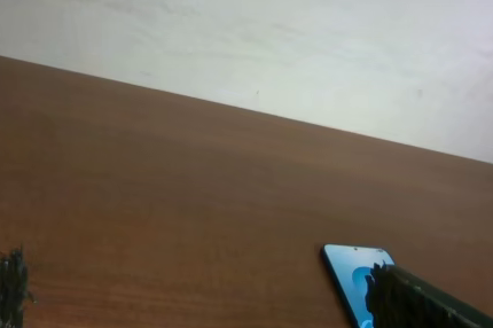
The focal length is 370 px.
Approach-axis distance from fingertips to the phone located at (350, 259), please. 206 mm
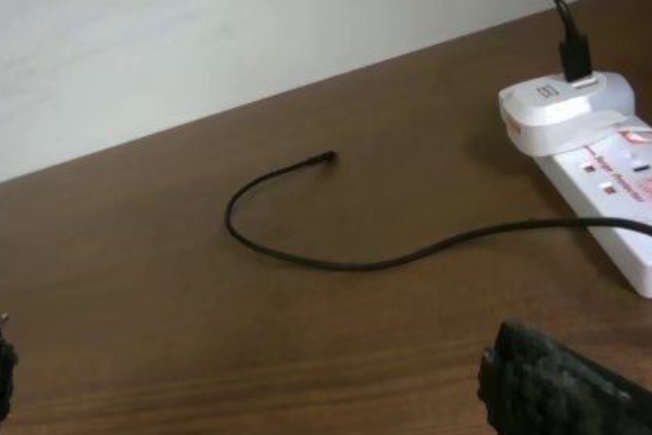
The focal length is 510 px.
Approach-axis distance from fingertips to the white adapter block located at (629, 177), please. 184 mm
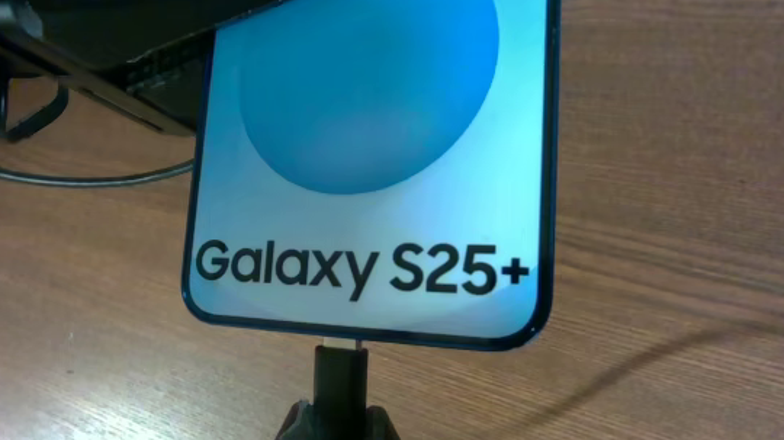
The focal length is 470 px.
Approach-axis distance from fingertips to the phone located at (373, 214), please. 14 mm
